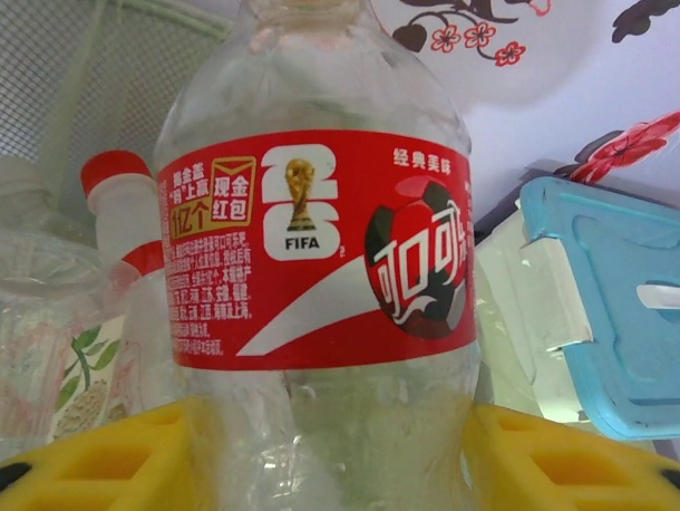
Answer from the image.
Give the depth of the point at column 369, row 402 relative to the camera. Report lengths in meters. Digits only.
0.072
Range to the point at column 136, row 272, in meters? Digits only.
0.158
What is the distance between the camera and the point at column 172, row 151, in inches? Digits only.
3.2
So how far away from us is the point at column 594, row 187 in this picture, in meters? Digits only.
0.459
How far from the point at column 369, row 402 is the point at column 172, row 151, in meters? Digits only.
0.057
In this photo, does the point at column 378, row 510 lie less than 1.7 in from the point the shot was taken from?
no
